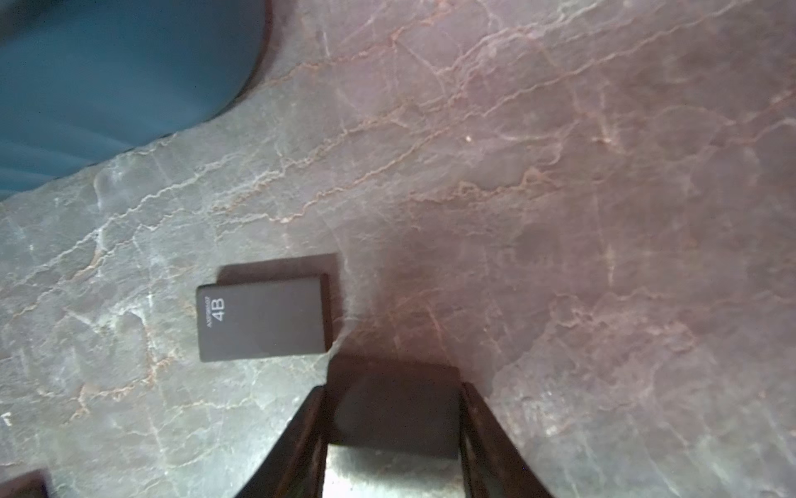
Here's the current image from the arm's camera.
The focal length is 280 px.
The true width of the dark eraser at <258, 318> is 2.4cm.
